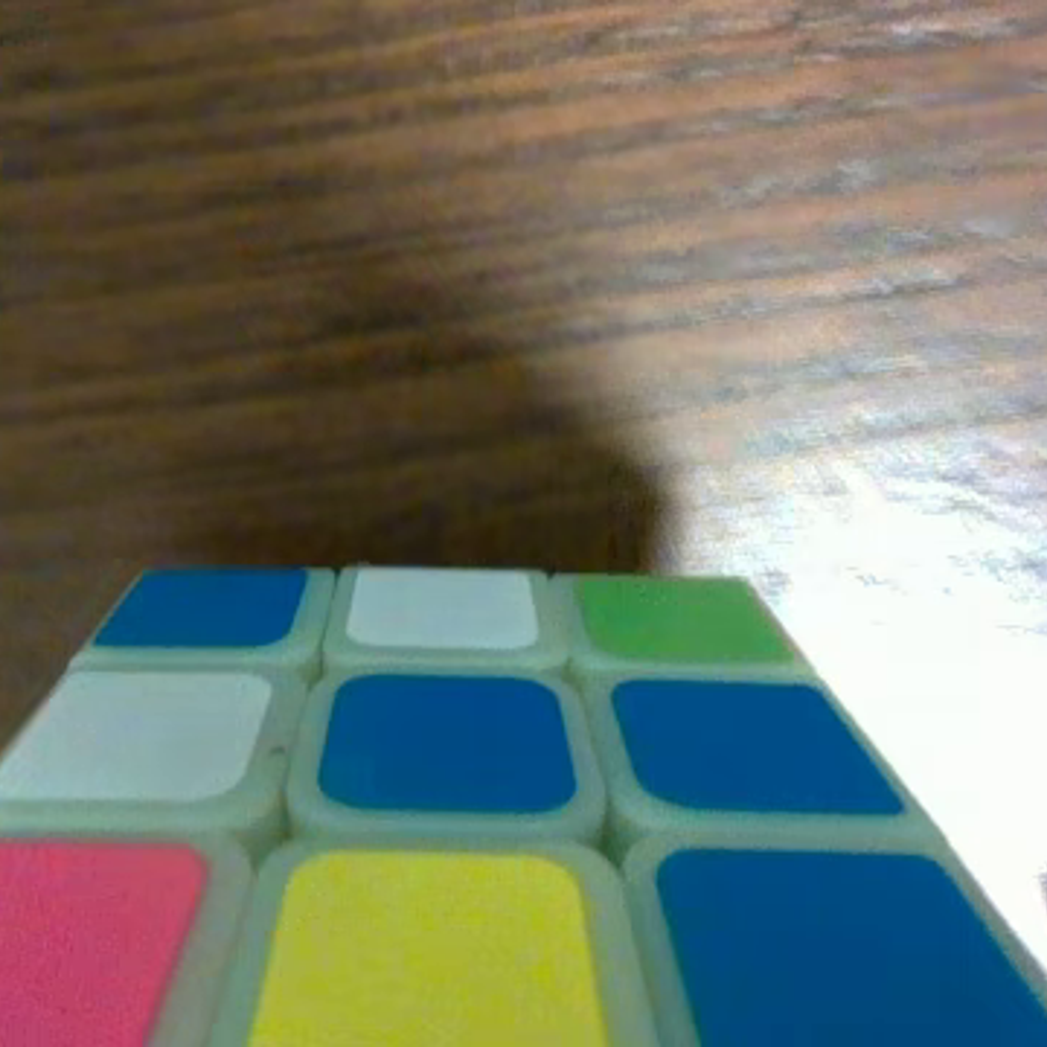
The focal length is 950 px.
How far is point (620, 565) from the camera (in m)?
0.09
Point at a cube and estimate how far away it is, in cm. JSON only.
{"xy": [431, 943], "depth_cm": 4.8}
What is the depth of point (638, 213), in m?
0.08
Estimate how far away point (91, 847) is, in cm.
5.4
